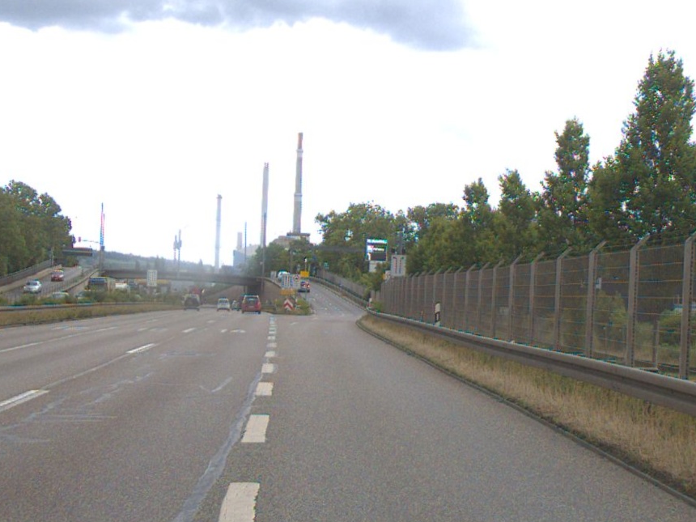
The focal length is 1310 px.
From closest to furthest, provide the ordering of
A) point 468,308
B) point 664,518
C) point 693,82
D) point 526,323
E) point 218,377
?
1. point 664,518
2. point 218,377
3. point 526,323
4. point 693,82
5. point 468,308

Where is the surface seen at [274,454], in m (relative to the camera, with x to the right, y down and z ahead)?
(-0.71, 1.80, 12.71)

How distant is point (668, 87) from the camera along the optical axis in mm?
28021

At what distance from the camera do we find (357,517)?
29.8ft

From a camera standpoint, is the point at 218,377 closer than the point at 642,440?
No

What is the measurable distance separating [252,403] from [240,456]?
5742mm

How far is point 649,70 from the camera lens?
2830cm

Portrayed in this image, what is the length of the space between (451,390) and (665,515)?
12516 mm

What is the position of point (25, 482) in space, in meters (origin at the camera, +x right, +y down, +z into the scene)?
(-2.63, 1.72, 10.68)

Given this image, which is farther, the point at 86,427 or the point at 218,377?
the point at 218,377

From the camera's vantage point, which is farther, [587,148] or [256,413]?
[587,148]

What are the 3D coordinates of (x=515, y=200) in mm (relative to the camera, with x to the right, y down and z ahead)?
(5665, -1961, 44135)

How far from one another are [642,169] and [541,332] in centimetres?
490

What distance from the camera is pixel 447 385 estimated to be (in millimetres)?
23205

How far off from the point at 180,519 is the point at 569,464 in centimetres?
447

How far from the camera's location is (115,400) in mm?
18805

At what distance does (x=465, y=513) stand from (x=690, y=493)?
1.97 metres

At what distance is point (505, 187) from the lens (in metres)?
44.2

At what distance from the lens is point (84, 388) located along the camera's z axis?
21.1 meters

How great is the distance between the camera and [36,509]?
937 centimetres

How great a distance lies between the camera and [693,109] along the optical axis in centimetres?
2815

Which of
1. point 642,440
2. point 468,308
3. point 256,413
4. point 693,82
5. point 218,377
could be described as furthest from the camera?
point 468,308

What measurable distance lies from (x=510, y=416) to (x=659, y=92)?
1334cm
